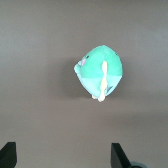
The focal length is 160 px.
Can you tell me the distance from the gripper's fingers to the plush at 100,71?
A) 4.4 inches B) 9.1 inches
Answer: B) 9.1 inches
